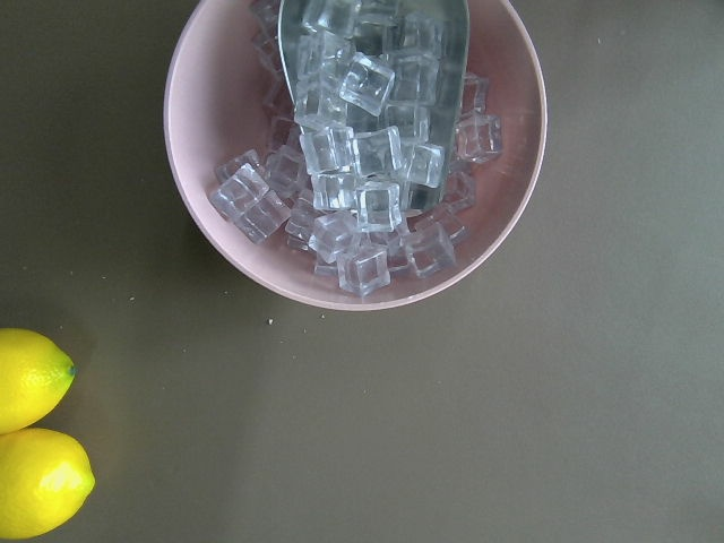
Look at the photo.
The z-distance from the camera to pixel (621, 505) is 39.0 cm.
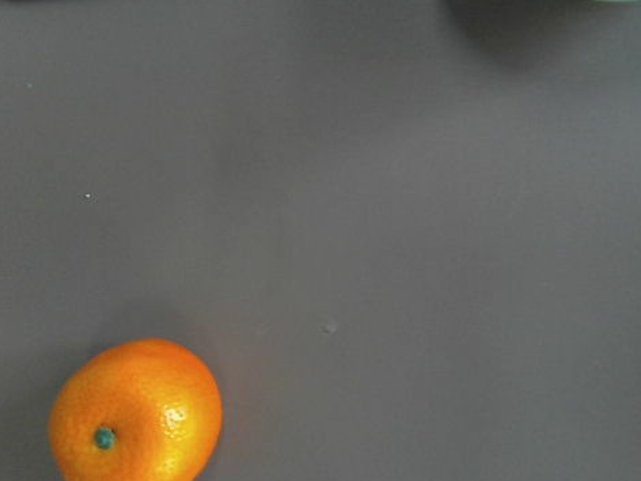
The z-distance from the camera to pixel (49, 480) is 32.8 cm.
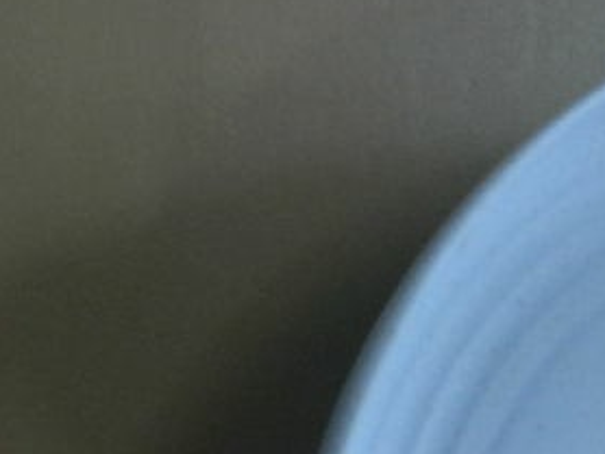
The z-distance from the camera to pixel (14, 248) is 18.6 cm.
